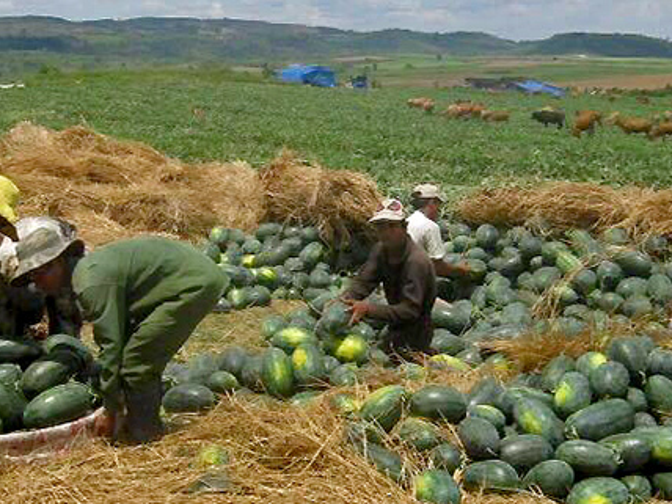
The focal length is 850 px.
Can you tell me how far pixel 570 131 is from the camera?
39.3 meters

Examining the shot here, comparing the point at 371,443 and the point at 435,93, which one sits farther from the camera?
the point at 435,93

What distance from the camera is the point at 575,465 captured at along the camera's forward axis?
5.60 metres

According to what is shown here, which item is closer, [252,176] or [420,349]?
[420,349]

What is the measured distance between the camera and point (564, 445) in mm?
5676

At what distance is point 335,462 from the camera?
535cm

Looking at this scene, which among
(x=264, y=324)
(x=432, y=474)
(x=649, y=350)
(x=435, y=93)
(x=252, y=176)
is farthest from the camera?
(x=435, y=93)

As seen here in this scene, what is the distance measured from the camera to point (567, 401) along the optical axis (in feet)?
20.1

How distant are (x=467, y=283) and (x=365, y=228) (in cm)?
202

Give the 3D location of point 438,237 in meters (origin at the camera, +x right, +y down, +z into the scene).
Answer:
(1.18, -0.16, 9.85)

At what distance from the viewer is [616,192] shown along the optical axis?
454 inches

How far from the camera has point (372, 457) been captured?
5.46 metres

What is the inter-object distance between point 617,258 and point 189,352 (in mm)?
5109

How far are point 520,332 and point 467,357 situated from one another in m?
0.62

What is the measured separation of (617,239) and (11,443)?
7.74 meters

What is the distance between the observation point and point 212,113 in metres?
43.3

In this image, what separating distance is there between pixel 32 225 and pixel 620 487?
4247 mm

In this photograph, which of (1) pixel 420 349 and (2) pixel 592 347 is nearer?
(2) pixel 592 347

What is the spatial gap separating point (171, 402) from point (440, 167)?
18.2 metres

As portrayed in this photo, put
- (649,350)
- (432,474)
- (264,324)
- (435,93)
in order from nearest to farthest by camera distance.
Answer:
(432,474), (649,350), (264,324), (435,93)

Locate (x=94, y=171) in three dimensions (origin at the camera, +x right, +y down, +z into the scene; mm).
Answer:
(-4235, -1409, 14676)

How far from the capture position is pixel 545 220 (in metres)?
11.4

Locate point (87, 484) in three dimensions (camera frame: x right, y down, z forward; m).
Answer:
(-1.56, 1.46, 5.22)
